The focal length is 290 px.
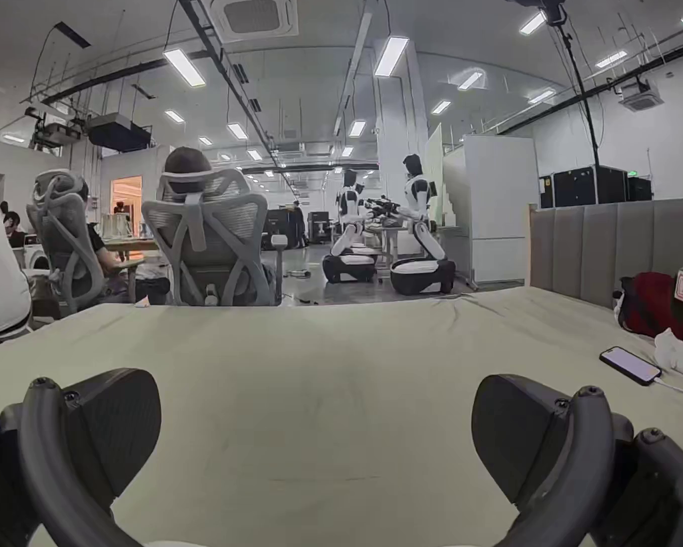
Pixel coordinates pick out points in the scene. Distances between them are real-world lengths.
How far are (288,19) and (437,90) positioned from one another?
488.2cm

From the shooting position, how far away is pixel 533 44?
13.567 ft

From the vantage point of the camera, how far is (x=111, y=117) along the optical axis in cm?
409.7

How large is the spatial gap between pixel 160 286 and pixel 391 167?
207.61 inches

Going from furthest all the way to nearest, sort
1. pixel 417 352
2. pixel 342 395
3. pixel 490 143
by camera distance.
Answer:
pixel 490 143 > pixel 417 352 > pixel 342 395

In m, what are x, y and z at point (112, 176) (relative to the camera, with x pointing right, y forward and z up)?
(-5.678, 5.252, 2.264)

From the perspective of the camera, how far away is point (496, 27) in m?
3.84

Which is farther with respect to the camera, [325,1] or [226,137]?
[226,137]

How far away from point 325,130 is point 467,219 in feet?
19.01

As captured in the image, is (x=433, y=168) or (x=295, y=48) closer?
(x=433, y=168)

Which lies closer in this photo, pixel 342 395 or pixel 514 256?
pixel 342 395

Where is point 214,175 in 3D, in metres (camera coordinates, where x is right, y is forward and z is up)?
(-0.455, 0.913, 0.346)

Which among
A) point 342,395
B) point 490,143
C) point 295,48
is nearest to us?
point 342,395

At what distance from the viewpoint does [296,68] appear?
556.2cm

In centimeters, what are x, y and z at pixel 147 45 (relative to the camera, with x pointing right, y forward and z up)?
(-347.2, 317.2, 402.5)

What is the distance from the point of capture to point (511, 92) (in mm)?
5834

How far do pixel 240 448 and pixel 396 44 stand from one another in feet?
15.01

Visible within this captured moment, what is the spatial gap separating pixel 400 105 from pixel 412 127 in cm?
58.5

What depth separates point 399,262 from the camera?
324.7cm

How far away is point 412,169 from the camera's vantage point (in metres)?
2.97

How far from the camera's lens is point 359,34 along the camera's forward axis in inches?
146.01

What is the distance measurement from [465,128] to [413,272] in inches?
249.08

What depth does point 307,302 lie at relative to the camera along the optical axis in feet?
9.67
